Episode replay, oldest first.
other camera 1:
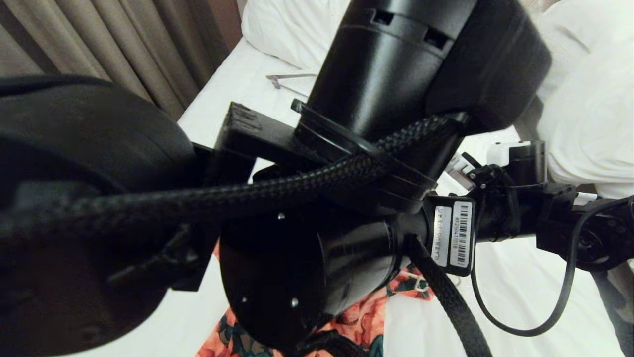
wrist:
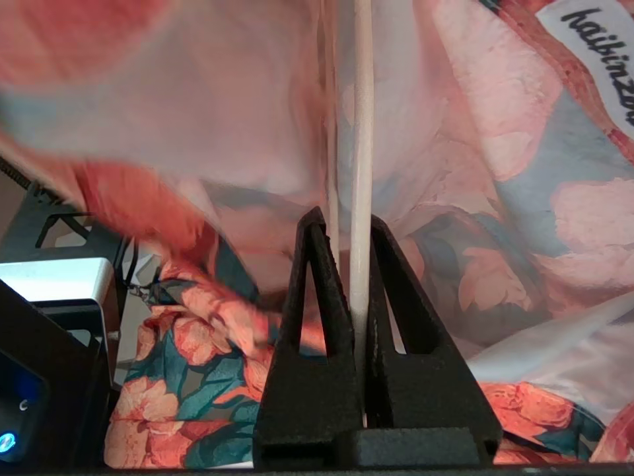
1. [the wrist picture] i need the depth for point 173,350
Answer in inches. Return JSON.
{"value_in": 15.1}
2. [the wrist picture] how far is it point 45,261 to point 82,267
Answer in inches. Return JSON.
{"value_in": 1.8}
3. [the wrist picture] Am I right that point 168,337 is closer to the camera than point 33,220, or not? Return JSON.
{"value": true}
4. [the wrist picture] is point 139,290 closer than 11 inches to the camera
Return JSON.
{"value": false}
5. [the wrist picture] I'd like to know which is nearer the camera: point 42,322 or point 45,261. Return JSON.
{"value": "point 42,322"}
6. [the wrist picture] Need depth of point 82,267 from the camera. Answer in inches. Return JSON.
{"value_in": 18.0}
